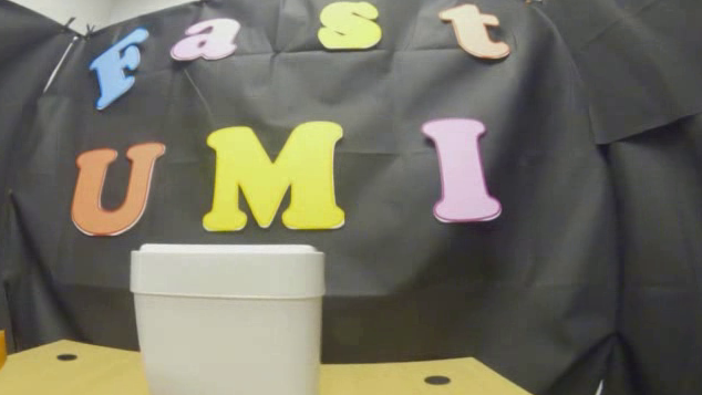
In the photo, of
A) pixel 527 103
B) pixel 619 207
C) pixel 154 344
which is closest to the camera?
pixel 154 344

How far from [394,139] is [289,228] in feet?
1.154

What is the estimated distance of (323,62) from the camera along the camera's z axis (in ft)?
3.094

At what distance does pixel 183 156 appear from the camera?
86.9cm

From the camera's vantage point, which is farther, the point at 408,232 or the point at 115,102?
the point at 115,102

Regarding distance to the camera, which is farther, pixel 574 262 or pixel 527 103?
pixel 527 103

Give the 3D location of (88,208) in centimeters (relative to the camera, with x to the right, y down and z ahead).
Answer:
(-73.7, -0.5, 81.0)

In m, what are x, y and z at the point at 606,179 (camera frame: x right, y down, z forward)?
(0.679, -0.093, 0.774)

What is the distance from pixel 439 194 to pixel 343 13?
0.721m

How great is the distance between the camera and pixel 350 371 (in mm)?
673

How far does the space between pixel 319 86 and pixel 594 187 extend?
2.554 ft

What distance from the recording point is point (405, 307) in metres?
0.757

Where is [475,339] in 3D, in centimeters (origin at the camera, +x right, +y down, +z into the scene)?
(30.1, 36.4, 74.0)

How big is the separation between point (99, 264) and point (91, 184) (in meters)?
0.273

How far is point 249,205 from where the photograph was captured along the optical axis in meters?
0.831

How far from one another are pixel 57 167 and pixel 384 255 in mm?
1032

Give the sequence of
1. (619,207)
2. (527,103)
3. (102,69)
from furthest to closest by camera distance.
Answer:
1. (102,69)
2. (527,103)
3. (619,207)

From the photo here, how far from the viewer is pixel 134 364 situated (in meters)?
0.601

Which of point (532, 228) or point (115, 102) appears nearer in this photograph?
point (532, 228)

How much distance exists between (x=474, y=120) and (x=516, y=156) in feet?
0.478

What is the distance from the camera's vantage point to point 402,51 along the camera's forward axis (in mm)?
945

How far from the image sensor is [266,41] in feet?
3.200

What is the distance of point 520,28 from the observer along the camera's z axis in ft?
2.969
